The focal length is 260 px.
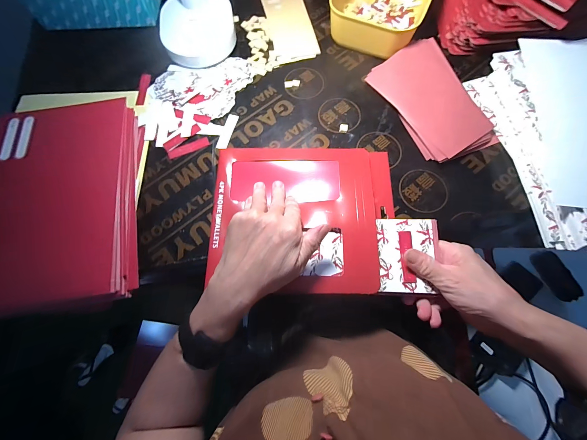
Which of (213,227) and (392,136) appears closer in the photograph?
(213,227)

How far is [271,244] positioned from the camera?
26.2cm

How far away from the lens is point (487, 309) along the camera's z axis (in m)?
0.248

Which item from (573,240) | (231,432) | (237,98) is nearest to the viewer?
(231,432)

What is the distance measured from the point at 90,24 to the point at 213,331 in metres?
0.584

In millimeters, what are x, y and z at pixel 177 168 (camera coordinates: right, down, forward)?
(-166, -73, 373)

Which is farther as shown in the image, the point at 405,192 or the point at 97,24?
the point at 97,24

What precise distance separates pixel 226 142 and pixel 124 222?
17.2cm

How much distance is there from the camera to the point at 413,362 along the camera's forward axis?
0.268 meters

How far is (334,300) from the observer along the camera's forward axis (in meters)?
0.449

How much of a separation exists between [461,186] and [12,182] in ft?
1.902

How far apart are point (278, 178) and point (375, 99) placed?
20.0cm

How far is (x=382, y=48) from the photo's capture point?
0.401 meters

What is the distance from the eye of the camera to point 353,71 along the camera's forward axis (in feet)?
1.380

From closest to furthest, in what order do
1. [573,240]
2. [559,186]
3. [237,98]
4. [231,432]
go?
[231,432] → [573,240] → [237,98] → [559,186]

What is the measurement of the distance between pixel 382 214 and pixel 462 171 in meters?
0.131

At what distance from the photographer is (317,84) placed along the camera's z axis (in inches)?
16.27

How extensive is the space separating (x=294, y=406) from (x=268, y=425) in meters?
0.027

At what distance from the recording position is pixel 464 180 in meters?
0.356

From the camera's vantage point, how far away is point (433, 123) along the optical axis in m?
0.366

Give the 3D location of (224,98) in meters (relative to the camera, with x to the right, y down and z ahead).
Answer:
(-0.109, -0.191, 0.409)

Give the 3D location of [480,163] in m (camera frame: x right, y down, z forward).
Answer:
(0.258, -0.078, 0.361)

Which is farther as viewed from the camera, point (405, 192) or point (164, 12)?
point (164, 12)
